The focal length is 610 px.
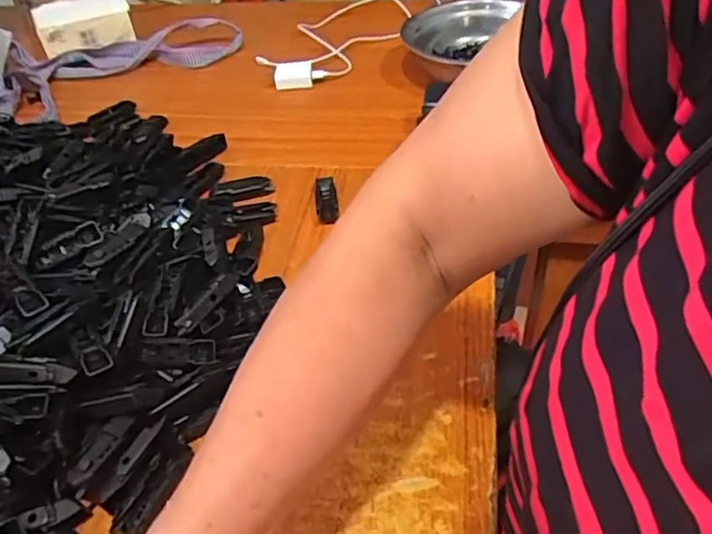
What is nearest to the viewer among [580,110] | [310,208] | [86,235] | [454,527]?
[580,110]

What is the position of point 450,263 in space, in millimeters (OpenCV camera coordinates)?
(47, -2, 303)

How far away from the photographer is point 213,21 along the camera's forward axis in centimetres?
92.6

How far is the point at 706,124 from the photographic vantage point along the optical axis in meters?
0.180

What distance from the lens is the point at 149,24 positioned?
1.104 m

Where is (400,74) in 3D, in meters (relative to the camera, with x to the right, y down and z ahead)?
(0.059, -0.258, 0.822)

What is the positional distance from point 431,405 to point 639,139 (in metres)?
0.276

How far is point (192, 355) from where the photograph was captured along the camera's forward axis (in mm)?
462

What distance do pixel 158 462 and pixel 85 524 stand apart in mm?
58

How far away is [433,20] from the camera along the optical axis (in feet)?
2.644

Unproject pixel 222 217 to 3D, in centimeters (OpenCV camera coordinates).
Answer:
(-12.8, -4.7, 58.1)

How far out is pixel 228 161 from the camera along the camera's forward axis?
68.7cm

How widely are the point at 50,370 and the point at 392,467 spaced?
24.4 cm

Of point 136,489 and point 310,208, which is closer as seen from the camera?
point 136,489

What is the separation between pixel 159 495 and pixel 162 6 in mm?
945

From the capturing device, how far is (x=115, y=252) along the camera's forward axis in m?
0.503

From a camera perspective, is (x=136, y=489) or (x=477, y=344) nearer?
(x=136, y=489)

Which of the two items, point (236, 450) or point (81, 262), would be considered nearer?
point (236, 450)

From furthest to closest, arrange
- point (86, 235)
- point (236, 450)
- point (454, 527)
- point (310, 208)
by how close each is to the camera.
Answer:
1. point (310, 208)
2. point (86, 235)
3. point (454, 527)
4. point (236, 450)

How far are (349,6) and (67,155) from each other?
1.791 feet

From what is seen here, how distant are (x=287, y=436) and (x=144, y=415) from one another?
184mm

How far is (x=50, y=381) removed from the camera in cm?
42.0

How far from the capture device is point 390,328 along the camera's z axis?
296 mm
